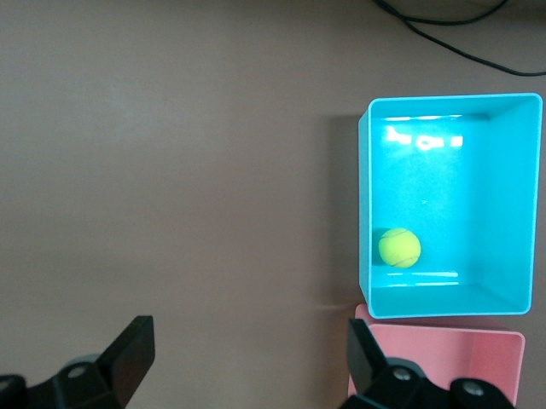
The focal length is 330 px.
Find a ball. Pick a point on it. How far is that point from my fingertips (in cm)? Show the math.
Where the fingertips would meet: pixel (253, 325), depth ≈ 16.4 cm
Ball: pixel (398, 248), depth ≈ 52.8 cm
Forward = object depth − fingertip depth = 52.8 − 16.4 = 36.4 cm
Right of the fingertips ≈ 20.9 cm
Down from the fingertips ≈ 0.9 cm
Total distance = √(forward² + right² + down²) = √(36.4² + 20.9² + 0.9²) = 42.0 cm
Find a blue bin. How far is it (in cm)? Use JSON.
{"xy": [452, 187], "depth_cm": 56.0}
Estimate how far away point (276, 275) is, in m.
0.582
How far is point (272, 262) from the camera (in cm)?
57.9
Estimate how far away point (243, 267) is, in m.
0.581
